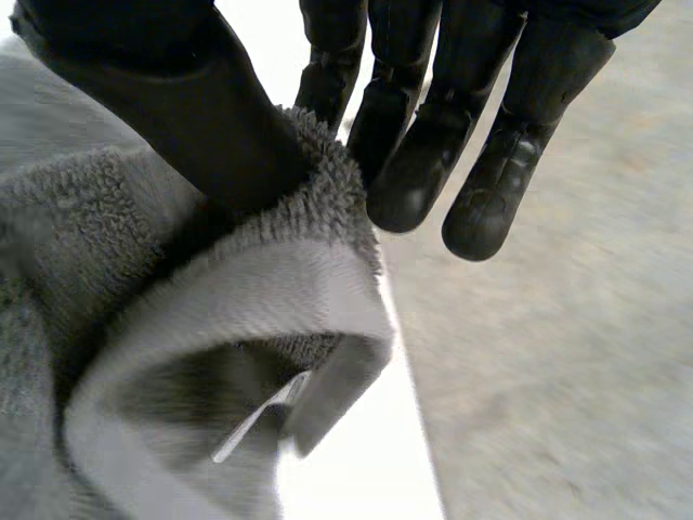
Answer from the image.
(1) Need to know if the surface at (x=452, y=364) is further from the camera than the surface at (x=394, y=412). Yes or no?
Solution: yes
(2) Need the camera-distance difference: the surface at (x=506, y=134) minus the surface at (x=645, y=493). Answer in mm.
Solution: -360 mm, approximately.
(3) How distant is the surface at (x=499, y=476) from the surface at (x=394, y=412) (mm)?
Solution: It comes to 166 mm.
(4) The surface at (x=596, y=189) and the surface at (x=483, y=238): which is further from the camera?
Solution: The farther one is the surface at (x=596, y=189).
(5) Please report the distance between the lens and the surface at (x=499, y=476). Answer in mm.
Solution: I'd estimate 547 mm.
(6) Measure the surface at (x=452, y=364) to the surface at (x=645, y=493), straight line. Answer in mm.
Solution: About 259 mm apart.
